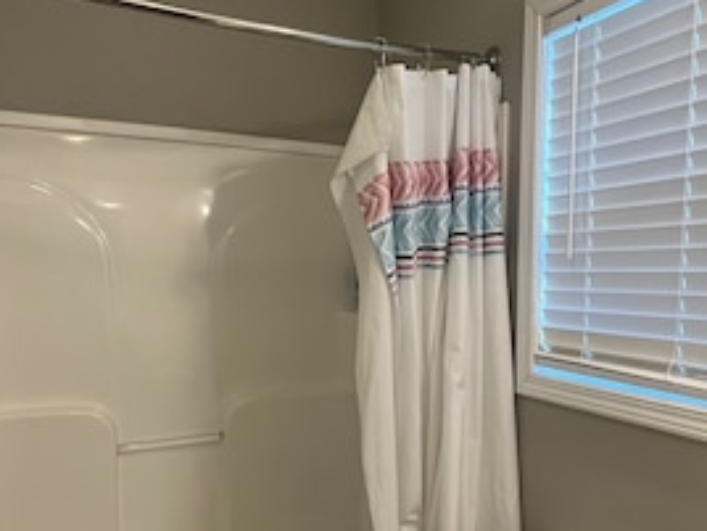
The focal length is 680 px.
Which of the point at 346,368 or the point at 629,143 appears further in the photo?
the point at 346,368

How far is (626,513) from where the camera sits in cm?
138

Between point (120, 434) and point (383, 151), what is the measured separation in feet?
4.32

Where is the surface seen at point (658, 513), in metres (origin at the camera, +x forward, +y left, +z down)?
(1.31, -0.63, 0.52)

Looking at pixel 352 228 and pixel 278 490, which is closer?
pixel 352 228

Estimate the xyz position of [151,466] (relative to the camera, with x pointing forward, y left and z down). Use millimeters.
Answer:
(2280, 669, 690)

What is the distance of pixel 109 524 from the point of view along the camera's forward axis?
2200 mm

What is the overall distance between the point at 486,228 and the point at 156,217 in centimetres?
116

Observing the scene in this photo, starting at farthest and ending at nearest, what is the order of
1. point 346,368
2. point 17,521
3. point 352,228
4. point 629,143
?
point 346,368
point 17,521
point 352,228
point 629,143

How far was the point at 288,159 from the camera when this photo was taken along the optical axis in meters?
2.51

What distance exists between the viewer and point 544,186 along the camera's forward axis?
169cm

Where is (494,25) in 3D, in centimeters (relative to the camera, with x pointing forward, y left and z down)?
(190, -39, -63)

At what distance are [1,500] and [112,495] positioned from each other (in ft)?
1.02

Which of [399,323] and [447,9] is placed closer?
[399,323]

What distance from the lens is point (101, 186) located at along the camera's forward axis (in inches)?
89.7

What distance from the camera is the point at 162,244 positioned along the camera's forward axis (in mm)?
2343

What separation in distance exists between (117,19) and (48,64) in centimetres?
25

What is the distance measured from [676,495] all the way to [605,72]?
3.03 ft

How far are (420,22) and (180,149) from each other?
2.91 ft

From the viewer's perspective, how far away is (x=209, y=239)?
2.40 metres

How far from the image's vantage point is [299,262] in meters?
2.52

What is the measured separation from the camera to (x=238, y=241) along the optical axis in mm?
2442

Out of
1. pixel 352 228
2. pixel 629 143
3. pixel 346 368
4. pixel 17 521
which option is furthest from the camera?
pixel 346 368
